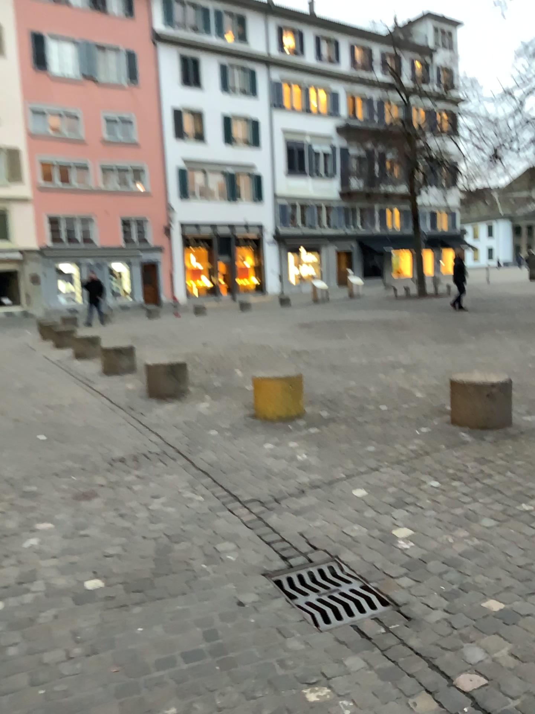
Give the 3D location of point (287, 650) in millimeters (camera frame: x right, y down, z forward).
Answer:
(76, 1102, 2176)

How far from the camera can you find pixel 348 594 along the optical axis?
2561mm

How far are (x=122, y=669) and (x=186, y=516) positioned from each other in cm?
136

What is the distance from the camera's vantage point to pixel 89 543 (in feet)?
10.1

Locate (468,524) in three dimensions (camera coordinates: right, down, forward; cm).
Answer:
(105, 91, 310)

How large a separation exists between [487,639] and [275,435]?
2.79m

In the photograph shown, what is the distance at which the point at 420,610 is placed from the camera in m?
2.40

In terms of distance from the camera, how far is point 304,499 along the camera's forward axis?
3.61 metres

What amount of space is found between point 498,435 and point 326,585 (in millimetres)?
2413

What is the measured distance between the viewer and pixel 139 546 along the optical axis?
3.03 metres

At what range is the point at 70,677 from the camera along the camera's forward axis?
2.04 m

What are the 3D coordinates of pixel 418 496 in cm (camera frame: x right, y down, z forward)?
(90, 87, 352)

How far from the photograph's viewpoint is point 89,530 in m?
3.24

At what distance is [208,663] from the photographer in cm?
209

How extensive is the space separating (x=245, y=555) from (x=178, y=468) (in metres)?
1.45

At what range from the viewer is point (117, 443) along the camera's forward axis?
16.0ft
